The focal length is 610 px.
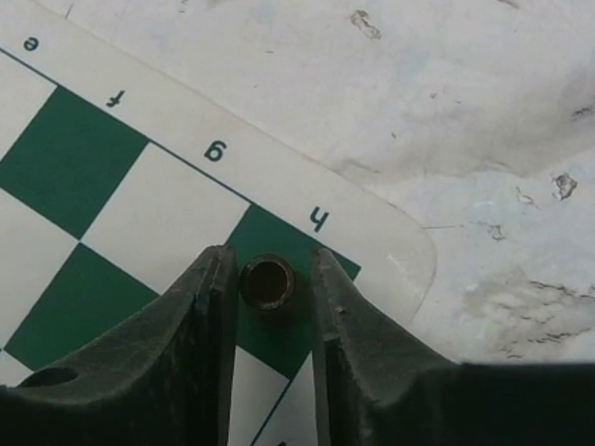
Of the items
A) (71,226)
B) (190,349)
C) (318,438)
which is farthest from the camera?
(71,226)

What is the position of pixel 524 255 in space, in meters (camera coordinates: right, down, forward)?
(0.065, 0.009, 0.176)

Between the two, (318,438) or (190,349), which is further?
(318,438)

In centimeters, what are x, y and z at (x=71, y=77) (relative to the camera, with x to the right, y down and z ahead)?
(-7.3, -4.7, 19.1)

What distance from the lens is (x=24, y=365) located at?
0.566 feet

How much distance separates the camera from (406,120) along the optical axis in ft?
0.606

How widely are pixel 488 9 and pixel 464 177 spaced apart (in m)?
0.058

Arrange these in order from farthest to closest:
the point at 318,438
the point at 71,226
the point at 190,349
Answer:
the point at 71,226, the point at 318,438, the point at 190,349

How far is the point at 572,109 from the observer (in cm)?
18.4

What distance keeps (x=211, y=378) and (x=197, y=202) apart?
80 mm

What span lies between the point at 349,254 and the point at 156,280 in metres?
0.056

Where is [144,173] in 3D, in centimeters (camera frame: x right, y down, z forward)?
(-4.7, -1.5, 18.3)

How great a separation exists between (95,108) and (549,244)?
14.4 cm

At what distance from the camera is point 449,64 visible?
188 millimetres

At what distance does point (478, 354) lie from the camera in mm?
171

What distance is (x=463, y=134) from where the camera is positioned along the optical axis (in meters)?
0.184

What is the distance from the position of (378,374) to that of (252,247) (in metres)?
0.106

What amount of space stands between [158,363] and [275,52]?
133 mm

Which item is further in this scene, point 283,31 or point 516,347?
point 283,31

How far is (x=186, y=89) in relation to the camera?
188 millimetres

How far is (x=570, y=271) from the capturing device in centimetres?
17.4

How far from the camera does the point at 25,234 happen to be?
0.180 meters

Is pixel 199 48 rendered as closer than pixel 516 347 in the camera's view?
No
